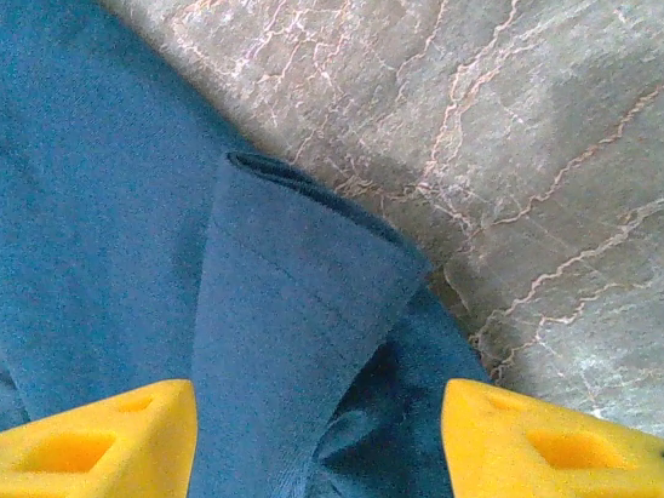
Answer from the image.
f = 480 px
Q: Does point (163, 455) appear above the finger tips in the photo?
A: No.
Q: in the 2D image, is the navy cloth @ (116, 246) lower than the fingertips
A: No.
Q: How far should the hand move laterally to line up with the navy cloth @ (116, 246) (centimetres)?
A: Around 7.6 cm to the left.
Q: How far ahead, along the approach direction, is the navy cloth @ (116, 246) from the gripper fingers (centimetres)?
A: 8.7 cm along the approach axis.
